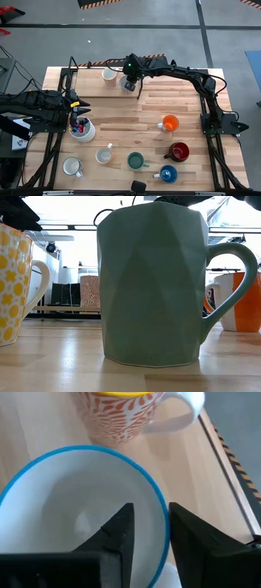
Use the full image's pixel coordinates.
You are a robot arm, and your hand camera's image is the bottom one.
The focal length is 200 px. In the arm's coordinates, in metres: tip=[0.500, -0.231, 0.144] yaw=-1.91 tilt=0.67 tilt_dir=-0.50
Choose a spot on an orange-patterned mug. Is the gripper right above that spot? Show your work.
Orange-patterned mug: at (117, 396)
Going straight down, the gripper lands at: (153, 512)
Gap right in the image ≈ -0.022 m
Gap up in the image ≈ 0.065 m
Image right, in the arm's axes = (cos(yaw), sin(yaw)) = (cos(-1.91), sin(-1.91)) = (-0.333, -0.943)
Image up, in the arm's axes = (-sin(yaw), cos(yaw)) = (0.943, -0.333)
Move = gap right × image right + gap up × image up = -0.022 × (-0.333, -0.943) + 0.065 × (0.943, -0.333) = (0.069, -0.001) m
Target = tip + move = (0.500, -0.231) + (0.069, -0.001) = (0.569, -0.232) m
Length of the move = √(0.069² + (-0.001)²) = 0.069 m
Lined up (within 0.02 m)? 0.069 ≥ 0.02, so no
